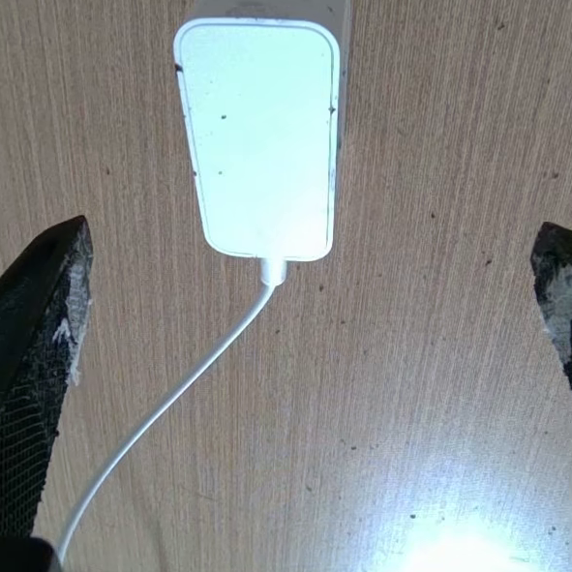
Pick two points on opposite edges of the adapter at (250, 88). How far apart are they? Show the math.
True span ~ 3.0 cm
Edges: (179, 83), (343, 95)
Span in pixels = sqrt((343 - 179)**2 + (95 - 83)**2) = 164 px
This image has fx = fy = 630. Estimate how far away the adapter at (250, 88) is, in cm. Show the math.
Depth = focal length * true span / span in pixels = 630 * 3.0 / 164 = 11.5 cm
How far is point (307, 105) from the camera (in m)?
0.113
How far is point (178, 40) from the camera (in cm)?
10.8
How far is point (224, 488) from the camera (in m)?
0.247
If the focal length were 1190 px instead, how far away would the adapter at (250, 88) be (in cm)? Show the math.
Depth = focal length * true span / span in pixels = 1190 * 3.0 / 164 = 21.8 cm
